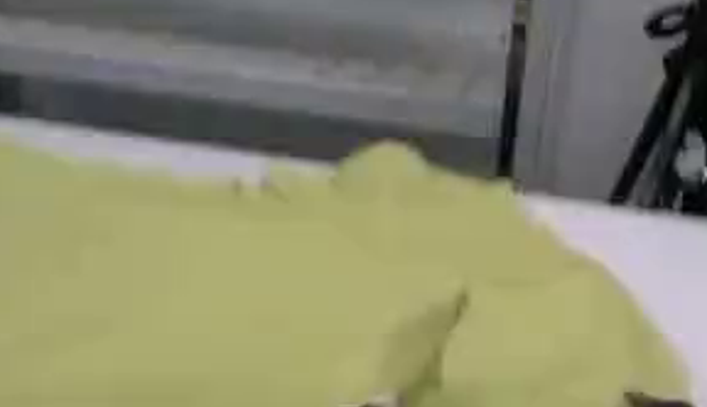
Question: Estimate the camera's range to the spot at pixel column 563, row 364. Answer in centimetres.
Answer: 31.2 cm

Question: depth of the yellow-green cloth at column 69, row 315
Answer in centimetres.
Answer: 34.2 cm

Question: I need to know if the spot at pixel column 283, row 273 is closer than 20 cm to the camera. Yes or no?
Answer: no

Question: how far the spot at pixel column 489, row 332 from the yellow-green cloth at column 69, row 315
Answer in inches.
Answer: 6.6 in

